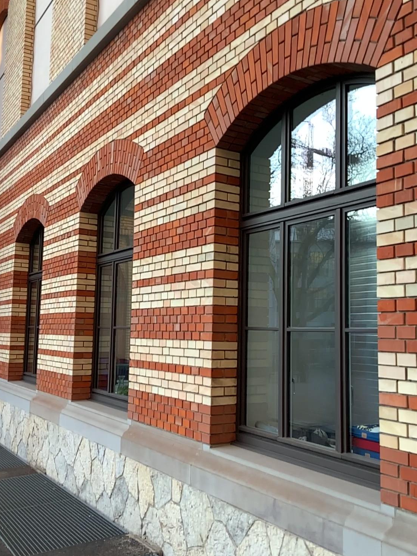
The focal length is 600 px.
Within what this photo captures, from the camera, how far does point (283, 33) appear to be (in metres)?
4.09

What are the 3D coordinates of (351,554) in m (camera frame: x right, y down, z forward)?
(0.74, 1.44, 3.10)

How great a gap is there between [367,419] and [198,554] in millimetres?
1670

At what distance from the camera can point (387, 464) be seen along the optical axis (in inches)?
122

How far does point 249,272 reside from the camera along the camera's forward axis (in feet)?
16.2

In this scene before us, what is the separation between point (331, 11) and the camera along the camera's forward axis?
3668 millimetres

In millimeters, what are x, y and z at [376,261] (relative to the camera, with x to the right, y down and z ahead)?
(900, -87, 3175)

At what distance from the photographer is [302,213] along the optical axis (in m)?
4.21

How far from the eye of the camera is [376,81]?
337 cm

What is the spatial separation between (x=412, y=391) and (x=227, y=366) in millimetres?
1949

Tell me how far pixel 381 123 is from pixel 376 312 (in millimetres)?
1038

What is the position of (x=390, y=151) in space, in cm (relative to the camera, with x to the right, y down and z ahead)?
(98, -68, 316)

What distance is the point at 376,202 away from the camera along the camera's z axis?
3220 millimetres

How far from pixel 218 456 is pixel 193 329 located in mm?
1039

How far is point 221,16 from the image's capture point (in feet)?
15.8

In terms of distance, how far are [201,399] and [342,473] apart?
1.45m

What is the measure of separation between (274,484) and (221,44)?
3349mm

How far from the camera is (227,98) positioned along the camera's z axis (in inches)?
183
